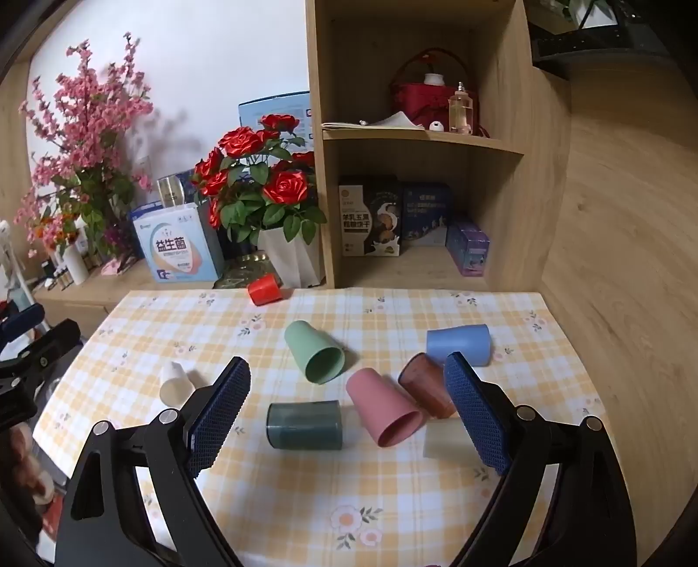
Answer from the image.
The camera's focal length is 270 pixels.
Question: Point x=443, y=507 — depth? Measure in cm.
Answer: 23.3 centimetres

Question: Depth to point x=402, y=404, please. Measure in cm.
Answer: 30.0 centimetres

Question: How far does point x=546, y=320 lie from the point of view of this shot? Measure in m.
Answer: 0.487 metres

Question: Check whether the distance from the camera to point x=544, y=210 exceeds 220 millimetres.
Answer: Yep

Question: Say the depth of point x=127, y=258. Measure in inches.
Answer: 34.6 inches

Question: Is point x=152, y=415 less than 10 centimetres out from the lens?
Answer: Nope

